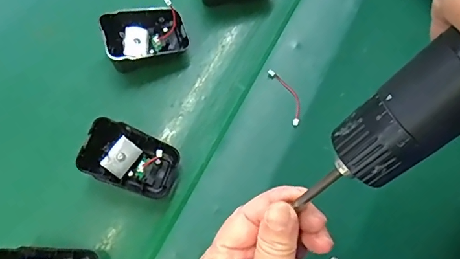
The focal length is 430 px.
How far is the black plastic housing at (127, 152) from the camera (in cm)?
32.5
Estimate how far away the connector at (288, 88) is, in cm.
35.7
